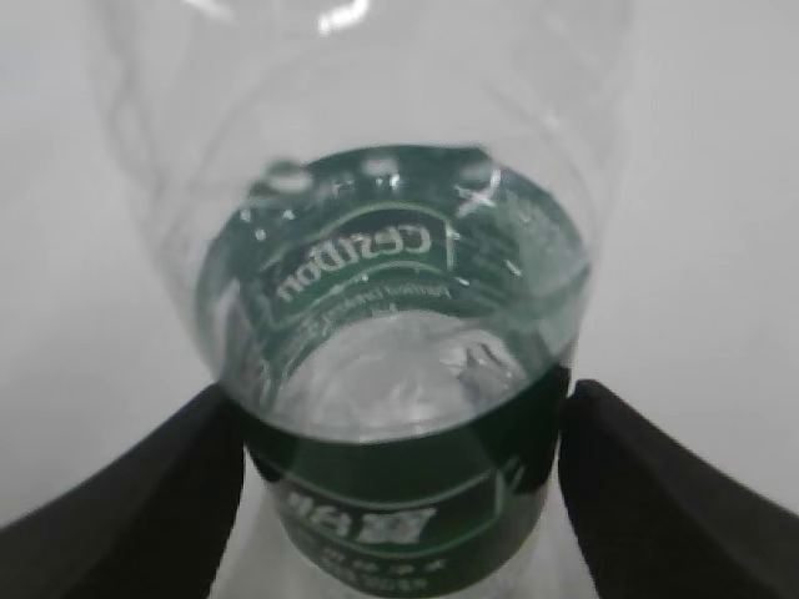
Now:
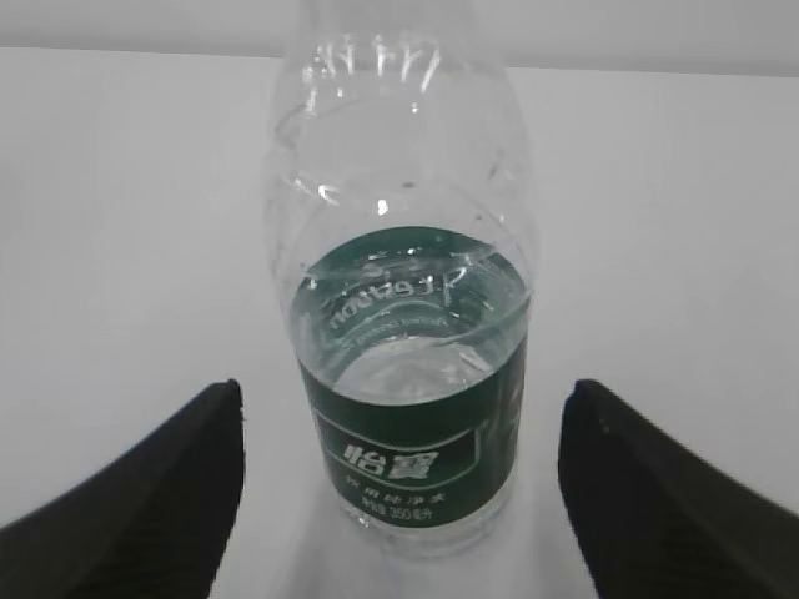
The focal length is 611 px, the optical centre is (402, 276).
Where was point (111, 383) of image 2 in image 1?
[12, 374]
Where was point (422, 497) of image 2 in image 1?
[411, 565]
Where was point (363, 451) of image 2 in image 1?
[316, 503]
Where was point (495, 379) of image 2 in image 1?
[531, 396]
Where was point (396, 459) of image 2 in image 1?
[367, 519]
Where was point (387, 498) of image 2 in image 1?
[357, 564]
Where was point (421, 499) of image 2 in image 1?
[409, 568]
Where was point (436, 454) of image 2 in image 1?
[432, 512]
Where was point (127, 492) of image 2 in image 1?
on the gripper
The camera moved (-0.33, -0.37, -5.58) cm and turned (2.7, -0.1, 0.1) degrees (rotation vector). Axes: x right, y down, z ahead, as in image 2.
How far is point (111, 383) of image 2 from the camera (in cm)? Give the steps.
Match in image 1: (12, 374)
Lens distortion: small
Without the rotation = (12, 374) rotated by (-2.7, 0.1, -0.1) degrees = (10, 404)
Parallax in x = 10 - 111 = -101 px
Pixels from centre = 10 - 402 = -392 px
Depth = (focal length * move right - pixels from centre * move ahead) / parallax = (611 * (-0.33) - (-392) * (-5.58)) / (-101) = (-201.63 - 2187.36) / (-101) = -2388.99 / (-101) = 23.7 cm
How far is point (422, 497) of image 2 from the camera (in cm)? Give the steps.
Match in image 1: (411, 565)
Lens distortion: small
Without the rotation = (411, 565) rotated by (-2.7, 0.1, -0.1) degrees = (413, 601)
Parallax in y = 601 - 497 = 104 px
Pixels from centre = 601 - 276 = 325 px
Depth = (focal length * move down - pixels from centre * move ahead) / parallax = (611 * (-0.37) - 325 * (-5.58)) / 104 = (-226.07 - (-1813.5)) / 104 = 1587.43 / 104 = 15.3 cm
